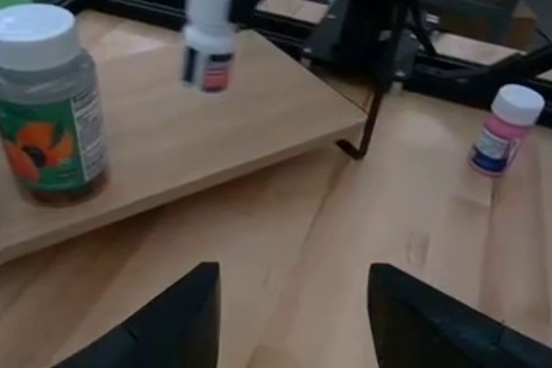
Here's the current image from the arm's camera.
If this were one lens of a stereo pair, which would show the larger disparity between left and right images: the white cap @ x=28, y=31 or the small pink bottle @ x=518, y=105? Answer: the white cap
In a depth map where nearer surfaces are rendered brighter, which of the small pink bottle @ x=518, y=105 or the white cap @ x=28, y=31 would appear brighter? Answer: the white cap
If the arm on the image's left takes whichever of the two is further left, which does it take, the small pink bottle @ x=518, y=105 or the white cap @ x=28, y=31? Answer: the white cap
Someone faces the lens and wants the small pink bottle @ x=518, y=105. Starting from the white cap @ x=28, y=31, which way should they reach, their right or left? Answer: left
